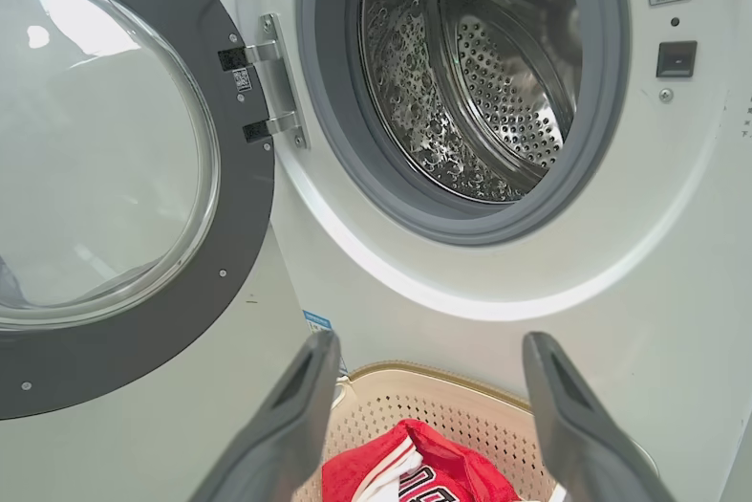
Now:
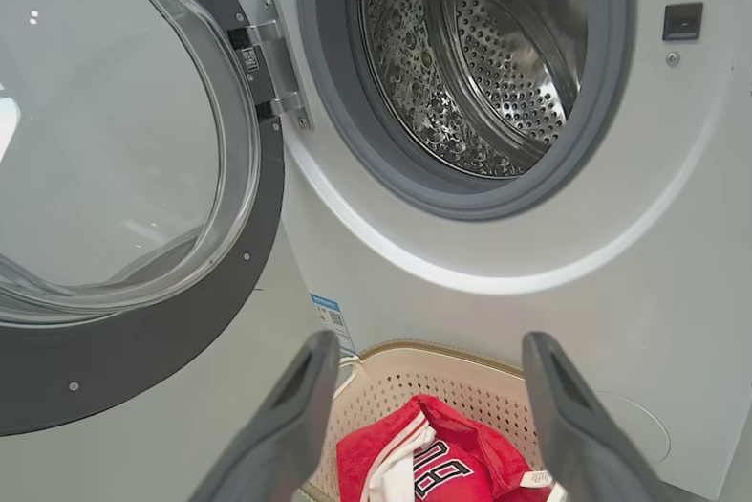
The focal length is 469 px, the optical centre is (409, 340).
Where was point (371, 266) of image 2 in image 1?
[364, 286]
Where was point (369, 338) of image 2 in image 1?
[359, 358]
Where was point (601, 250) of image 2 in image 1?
[593, 280]
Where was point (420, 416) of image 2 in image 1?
[407, 441]
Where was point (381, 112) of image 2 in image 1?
[378, 133]
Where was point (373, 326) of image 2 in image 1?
[363, 347]
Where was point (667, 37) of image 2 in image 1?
[660, 74]
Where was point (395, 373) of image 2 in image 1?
[384, 394]
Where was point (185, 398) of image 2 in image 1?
[174, 411]
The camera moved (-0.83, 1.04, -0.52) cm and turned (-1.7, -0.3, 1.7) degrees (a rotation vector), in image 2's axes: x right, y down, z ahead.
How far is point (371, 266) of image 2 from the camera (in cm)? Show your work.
In image 1: (364, 286)
Lens distortion: small
With the camera's turn undone = (364, 286) rotated by (1.7, 0.3, -1.7) degrees = (365, 273)
Shift in y = 273 - 266 = 7 px, too small to triangulate
Depth by eye ≈ 59.3 cm
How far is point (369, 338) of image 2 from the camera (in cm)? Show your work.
In image 1: (359, 358)
Lens distortion: small
With the camera's turn undone = (359, 358) rotated by (1.7, 0.3, -1.7) degrees = (362, 346)
Shift in y = 346 - 338 = 8 px, too small to triangulate
Depth by eye ≈ 70.1 cm
